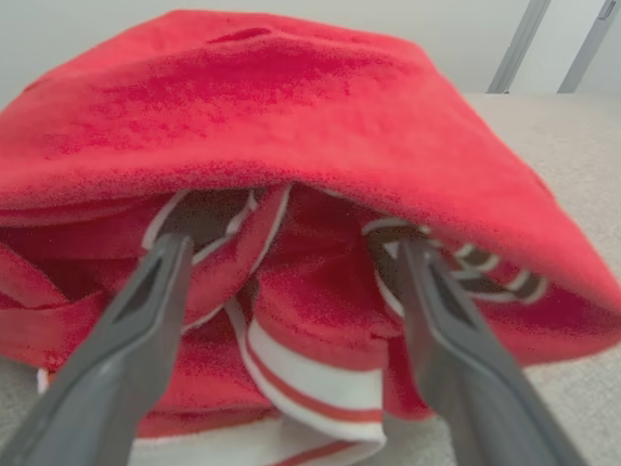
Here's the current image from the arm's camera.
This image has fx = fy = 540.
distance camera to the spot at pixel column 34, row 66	0.575 m
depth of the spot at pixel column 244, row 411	0.145 m
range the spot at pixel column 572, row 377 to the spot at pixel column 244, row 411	0.141 m
